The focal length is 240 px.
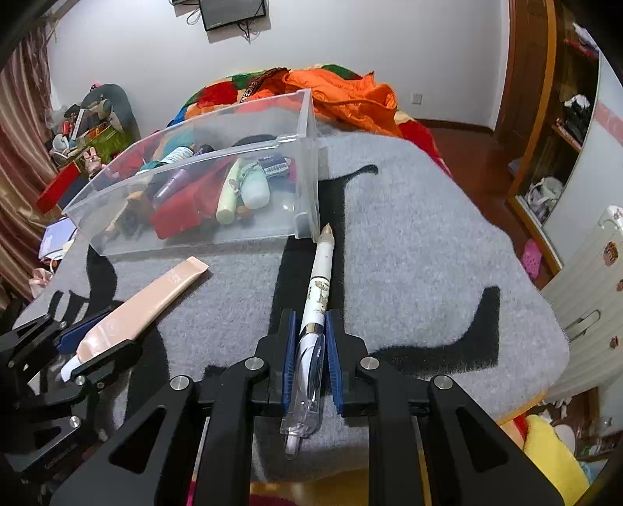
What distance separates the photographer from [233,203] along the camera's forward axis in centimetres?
14.6

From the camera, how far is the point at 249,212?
0.501 feet

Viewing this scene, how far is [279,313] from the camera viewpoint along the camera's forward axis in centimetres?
12.9

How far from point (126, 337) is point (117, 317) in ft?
0.065

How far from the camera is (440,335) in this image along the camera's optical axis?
0.355ft

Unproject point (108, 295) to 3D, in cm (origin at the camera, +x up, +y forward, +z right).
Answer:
(-3.2, 15.4, -17.2)

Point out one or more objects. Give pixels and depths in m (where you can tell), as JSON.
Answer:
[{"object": "orange jacket", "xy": [351, 97]}, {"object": "pale green bottle", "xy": [255, 191], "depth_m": 0.138}, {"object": "blanket", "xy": [409, 253], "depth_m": 0.148}, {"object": "cream tube", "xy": [228, 199], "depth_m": 0.143}, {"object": "clear plastic bin", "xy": [304, 156]}, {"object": "white pen", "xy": [317, 308], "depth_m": 0.119}]

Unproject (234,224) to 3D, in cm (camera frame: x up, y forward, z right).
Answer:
(2.4, 16.1, -5.0)

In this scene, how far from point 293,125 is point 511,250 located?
0.825ft

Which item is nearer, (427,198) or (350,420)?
(350,420)

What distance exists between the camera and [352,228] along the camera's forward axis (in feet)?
0.556

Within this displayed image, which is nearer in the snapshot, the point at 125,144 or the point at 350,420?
the point at 350,420

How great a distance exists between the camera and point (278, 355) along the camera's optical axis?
84 millimetres

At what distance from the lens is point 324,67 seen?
2.310 ft

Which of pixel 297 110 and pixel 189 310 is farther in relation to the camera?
pixel 297 110

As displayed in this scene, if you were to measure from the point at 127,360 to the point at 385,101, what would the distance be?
2.037 feet

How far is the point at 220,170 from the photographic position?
0.412 ft

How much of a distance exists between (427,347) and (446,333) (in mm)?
15
